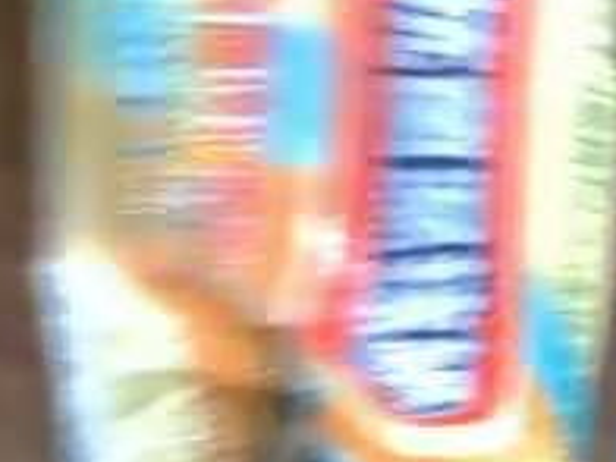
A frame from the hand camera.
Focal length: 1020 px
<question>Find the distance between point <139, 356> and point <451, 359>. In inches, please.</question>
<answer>They're about 2.3 in apart.</answer>
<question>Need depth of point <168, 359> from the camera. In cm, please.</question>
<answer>18.5 cm or so.</answer>
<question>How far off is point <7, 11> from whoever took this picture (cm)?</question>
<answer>Point <7, 11> sits about 19.9 cm away.</answer>
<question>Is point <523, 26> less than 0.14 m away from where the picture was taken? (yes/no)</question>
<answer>No</answer>
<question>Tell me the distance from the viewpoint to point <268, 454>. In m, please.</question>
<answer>Roughly 0.192 m.</answer>
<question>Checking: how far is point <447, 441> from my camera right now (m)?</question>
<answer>Roughly 0.203 m from the viewpoint.</answer>
